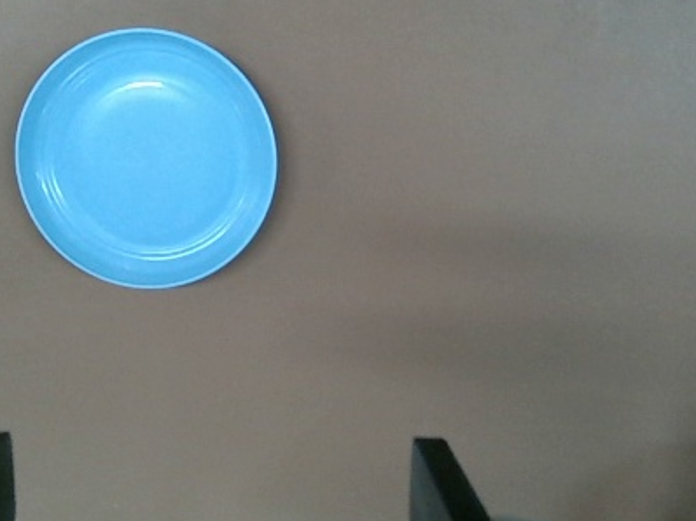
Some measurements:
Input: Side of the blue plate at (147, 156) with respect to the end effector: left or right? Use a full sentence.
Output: From the hand's current position, the blue plate at (147, 156) is to the left.
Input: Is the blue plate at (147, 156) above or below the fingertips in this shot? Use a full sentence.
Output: In the shot, the blue plate at (147, 156) is above the fingertips.
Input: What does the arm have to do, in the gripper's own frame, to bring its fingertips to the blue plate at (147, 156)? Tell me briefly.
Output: You'd move 7.6 cm left, 5.6 cm up and 37.8 cm forward.
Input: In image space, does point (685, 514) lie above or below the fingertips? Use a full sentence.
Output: In the image, point (685, 514) is below the fingertips.
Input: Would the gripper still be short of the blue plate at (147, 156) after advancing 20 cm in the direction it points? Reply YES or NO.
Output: YES
